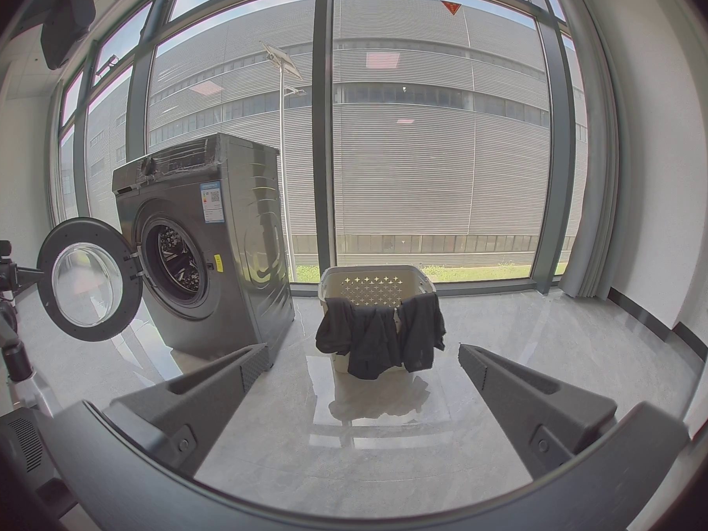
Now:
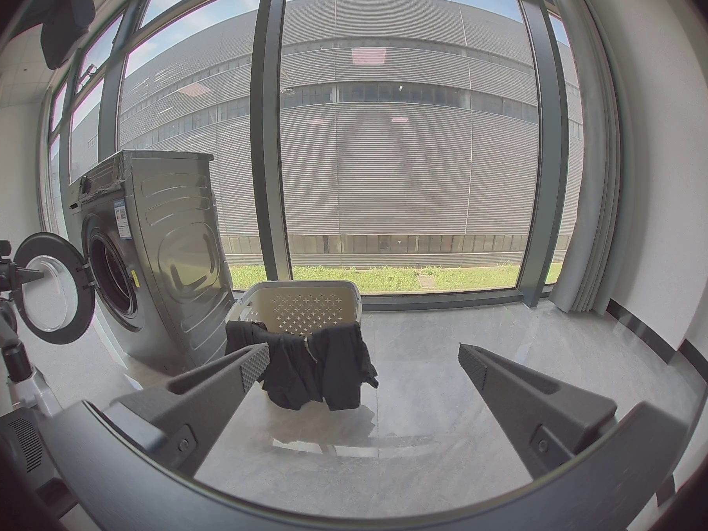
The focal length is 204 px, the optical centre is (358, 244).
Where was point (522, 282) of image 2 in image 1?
[535, 272]
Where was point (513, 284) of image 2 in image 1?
[527, 275]
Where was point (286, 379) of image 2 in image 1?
[377, 346]
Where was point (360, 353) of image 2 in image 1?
[437, 319]
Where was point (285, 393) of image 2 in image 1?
[369, 362]
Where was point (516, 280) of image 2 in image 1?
[530, 271]
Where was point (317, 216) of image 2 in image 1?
[365, 211]
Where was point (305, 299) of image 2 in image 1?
[371, 282]
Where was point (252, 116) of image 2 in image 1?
[314, 117]
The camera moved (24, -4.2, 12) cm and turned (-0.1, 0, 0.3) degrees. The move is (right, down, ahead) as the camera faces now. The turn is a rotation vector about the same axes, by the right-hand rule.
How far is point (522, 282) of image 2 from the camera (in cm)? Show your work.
Same point in image 1: (535, 272)
Lens distortion: too large to triangulate
Depth by eye ≈ 104.7 cm
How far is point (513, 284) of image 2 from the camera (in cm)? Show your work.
Same point in image 1: (527, 275)
Lens distortion: too large to triangulate
Depth by eye ≈ 109.5 cm
